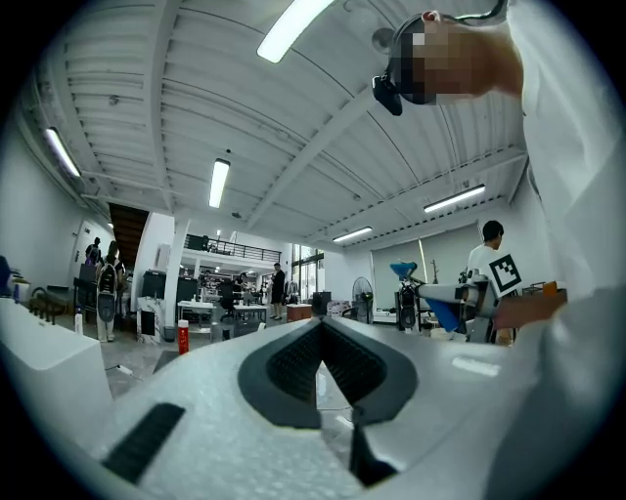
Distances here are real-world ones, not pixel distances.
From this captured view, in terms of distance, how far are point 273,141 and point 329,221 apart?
2.43 metres

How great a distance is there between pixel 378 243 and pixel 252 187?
4226mm

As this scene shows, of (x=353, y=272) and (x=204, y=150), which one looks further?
(x=353, y=272)

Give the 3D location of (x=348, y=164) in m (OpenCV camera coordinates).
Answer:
(0.484, -1.241, 1.978)

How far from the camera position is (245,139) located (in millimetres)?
1504

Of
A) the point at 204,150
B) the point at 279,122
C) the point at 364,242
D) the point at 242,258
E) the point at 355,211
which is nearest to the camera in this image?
the point at 279,122

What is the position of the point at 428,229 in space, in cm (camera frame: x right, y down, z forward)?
(328.8, -54.1, 367.2)

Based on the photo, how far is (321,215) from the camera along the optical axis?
3478 millimetres

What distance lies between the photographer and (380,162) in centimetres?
189.2

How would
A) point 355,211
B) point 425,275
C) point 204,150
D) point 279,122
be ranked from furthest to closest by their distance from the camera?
point 425,275, point 355,211, point 204,150, point 279,122

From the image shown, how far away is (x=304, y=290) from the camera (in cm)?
579.2

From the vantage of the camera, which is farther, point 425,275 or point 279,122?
point 425,275

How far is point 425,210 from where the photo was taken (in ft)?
7.78

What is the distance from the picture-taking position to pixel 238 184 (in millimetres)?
2316

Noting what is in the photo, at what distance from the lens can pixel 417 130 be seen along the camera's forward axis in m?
1.30

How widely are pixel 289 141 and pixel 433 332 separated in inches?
161.86

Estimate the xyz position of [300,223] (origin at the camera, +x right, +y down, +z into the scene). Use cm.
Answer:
(-39.6, -67.3, 384.9)

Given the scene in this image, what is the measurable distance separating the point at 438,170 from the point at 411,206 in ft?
3.95

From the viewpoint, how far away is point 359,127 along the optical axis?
1401 mm

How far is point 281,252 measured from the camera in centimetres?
663.0

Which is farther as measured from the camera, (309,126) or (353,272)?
(353,272)

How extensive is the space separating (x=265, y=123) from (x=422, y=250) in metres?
4.90

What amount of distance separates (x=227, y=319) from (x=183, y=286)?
4.768ft
